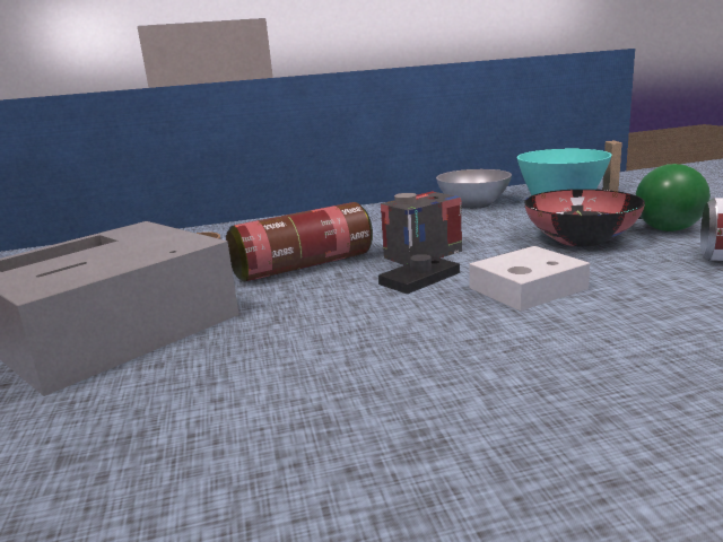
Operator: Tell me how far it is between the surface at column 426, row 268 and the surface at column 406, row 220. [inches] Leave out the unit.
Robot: 2.2
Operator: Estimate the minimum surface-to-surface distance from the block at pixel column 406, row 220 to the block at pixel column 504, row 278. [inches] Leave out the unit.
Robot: 3.0
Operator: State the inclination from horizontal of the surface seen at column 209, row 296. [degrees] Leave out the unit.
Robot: 90
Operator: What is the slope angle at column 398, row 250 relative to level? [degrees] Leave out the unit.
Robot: 90
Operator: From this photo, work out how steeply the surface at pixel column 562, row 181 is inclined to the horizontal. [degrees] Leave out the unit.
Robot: 69
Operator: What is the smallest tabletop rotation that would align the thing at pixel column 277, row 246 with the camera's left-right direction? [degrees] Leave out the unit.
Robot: 28
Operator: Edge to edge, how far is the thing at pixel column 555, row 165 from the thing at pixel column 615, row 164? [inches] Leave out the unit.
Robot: 0.6
